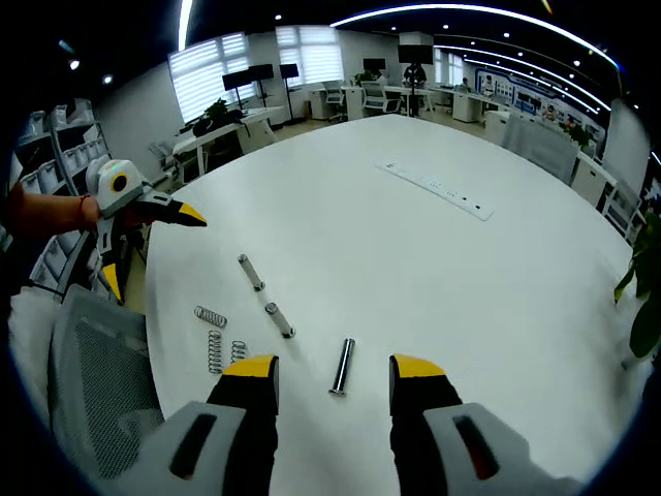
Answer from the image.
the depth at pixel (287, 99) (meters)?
3.77 m
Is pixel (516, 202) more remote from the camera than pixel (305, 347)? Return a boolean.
True
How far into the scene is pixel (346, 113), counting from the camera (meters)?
3.51 m
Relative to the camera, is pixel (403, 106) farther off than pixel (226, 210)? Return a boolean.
True
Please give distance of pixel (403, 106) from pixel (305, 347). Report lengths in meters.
4.13 m
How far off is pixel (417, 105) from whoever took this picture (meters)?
3.07 m
